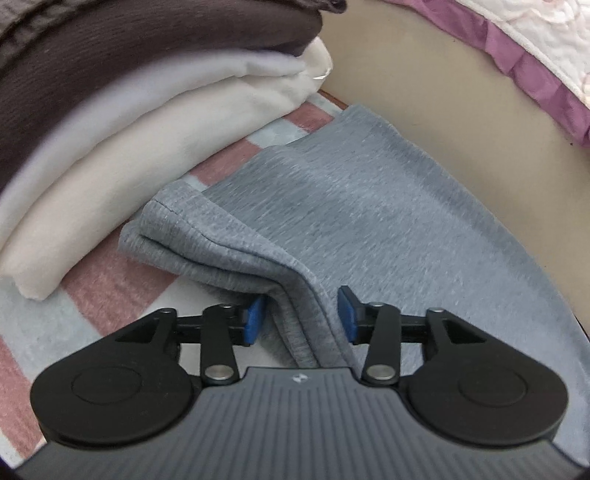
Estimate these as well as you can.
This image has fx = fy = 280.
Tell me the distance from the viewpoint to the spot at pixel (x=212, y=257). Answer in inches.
4.7 in.

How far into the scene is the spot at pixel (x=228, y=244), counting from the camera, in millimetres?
I'd say 120 mm.

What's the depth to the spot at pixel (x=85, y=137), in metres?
Around 0.096 m.

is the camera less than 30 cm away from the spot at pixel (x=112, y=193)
Yes

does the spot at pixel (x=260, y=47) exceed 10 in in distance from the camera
No

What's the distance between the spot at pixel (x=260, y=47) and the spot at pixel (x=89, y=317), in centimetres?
Around 22.4 cm.

